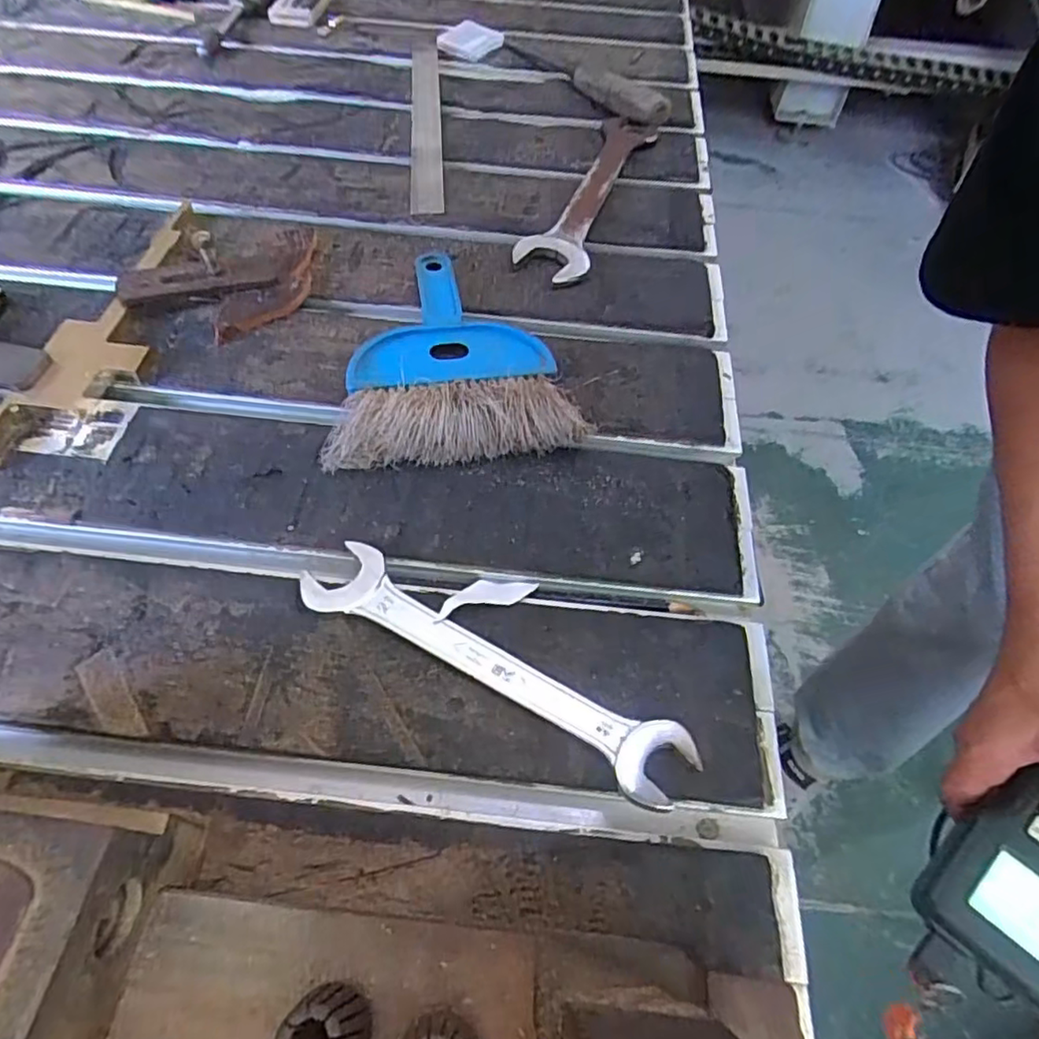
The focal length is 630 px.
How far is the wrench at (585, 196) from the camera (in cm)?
50.7
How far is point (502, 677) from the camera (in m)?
0.278
